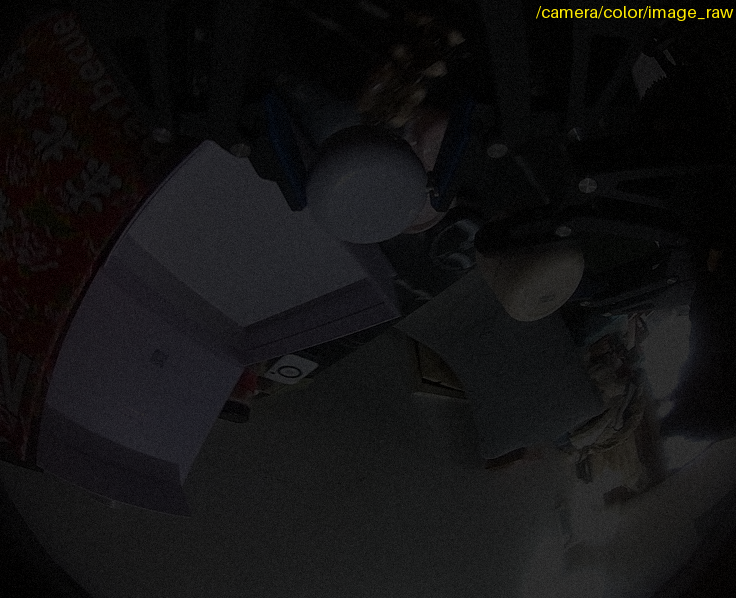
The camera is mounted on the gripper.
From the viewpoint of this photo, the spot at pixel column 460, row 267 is 27 cm away.
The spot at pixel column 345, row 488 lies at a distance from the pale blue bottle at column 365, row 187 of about 65 cm.
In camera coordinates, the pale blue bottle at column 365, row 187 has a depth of 10 cm.
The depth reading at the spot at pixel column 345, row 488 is 51 cm.
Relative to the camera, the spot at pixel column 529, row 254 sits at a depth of 11 cm.
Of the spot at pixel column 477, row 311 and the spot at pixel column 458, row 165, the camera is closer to the spot at pixel column 458, row 165.
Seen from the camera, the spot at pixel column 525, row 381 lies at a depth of 69 cm.
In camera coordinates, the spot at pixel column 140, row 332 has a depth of 22 cm.
